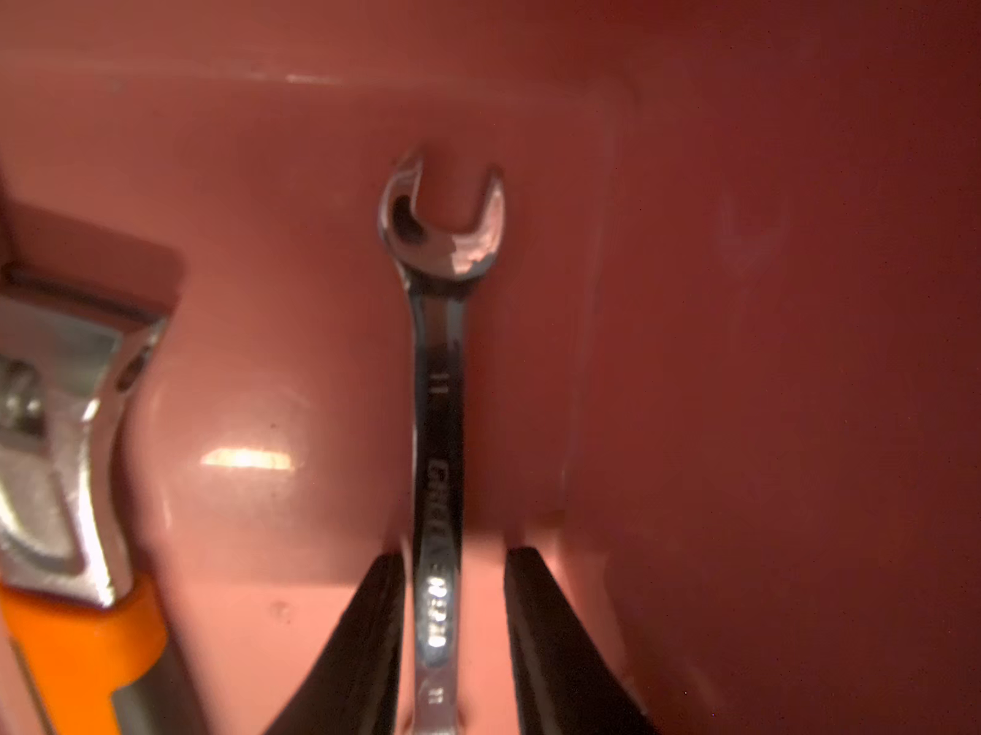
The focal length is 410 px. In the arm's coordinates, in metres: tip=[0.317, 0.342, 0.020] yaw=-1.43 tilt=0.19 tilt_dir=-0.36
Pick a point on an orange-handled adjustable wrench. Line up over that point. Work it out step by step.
Orange-handled adjustable wrench: at (24, 433)
Going straight down, the gripper lands at: (464, 598)
Error right in the image ≈ -0.072 m
Error up in the image ≈ 0.047 m
Image right, in the arm's axes = (cos(yaw), sin(yaw)) = (cos(-1.43), sin(-1.43)) = (0.140, -0.990)
Image up, in the arm's axes = (-sin(yaw), cos(yaw)) = (0.990, 0.140)
Move = error right × image right + error up × image up = -0.072 × (0.140, -0.990) + 0.047 × (0.990, 0.140) = (0.036, 0.078) m
Target = tip + move = (0.317, 0.342) + (0.036, 0.078) = (0.353, 0.420) m
Length of the move = √(0.036² + 0.078²) = 0.086 m
Lined up before moving (within 0.02 m)? 0.086 ≥ 0.02, so no
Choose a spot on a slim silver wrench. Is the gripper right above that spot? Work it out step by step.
Slim silver wrench: at (435, 383)
Going straight down, the gripper lands at: (464, 598)
Error right in the image ≈ -0.007 m
Error up in the image ≈ 0.051 m
Image right, in the arm's axes = (cos(yaw), sin(yaw)) = (cos(-1.43), sin(-1.43)) = (0.140, -0.990)
Image up, in the arm's axes = (-sin(yaw), cos(yaw)) = (0.990, 0.140)
Move = error right × image right + error up × image up = -0.007 × (0.140, -0.990) + 0.051 × (0.990, 0.140) = (0.050, 0.014) m
Target = tip + move = (0.317, 0.342) + (0.050, 0.014) = (0.367, 0.356) m
Length of the move = √(0.050² + 0.014²) = 0.052 m
Lined up (within 0.02 m)? 0.052 ≥ 0.02, so no
